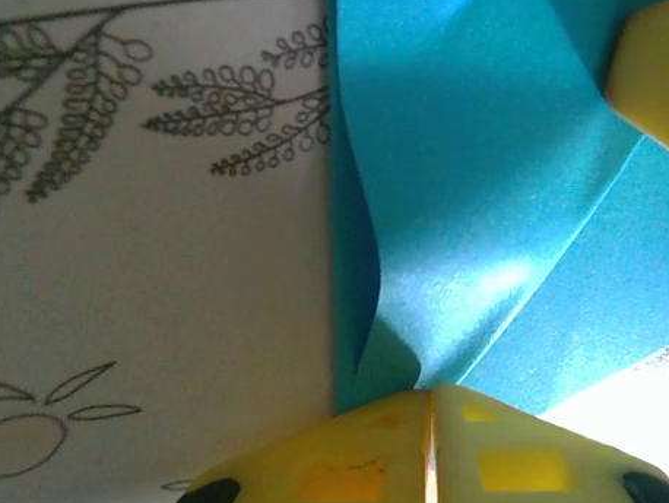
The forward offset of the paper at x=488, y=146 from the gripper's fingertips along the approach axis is 0.2 in.
